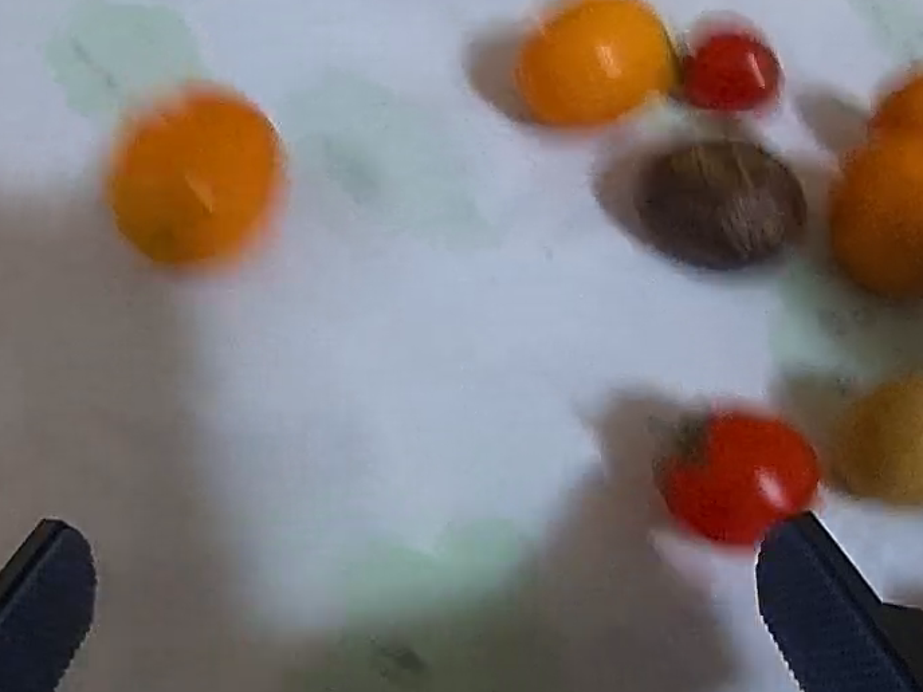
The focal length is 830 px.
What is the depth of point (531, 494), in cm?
14.2
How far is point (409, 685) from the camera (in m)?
0.118
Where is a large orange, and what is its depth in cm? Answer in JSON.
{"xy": [197, 169], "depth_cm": 15.1}
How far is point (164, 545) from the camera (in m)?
0.132
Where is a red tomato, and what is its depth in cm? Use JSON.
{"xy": [741, 471], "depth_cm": 12.5}
